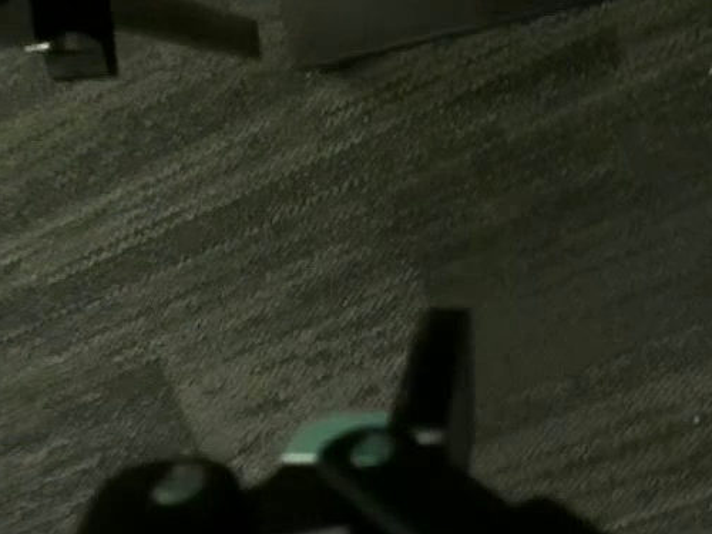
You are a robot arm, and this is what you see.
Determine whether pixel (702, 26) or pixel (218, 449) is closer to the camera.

Pixel (702, 26).

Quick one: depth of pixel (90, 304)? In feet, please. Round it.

Approximately 5 feet.

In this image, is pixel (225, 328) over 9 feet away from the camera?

No.

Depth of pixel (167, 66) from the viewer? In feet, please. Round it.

Approximately 5 feet.

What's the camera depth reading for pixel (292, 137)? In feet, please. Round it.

Approximately 5 feet.

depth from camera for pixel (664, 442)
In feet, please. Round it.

Approximately 4 feet.

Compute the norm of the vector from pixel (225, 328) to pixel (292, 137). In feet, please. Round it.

Approximately 1 foot.

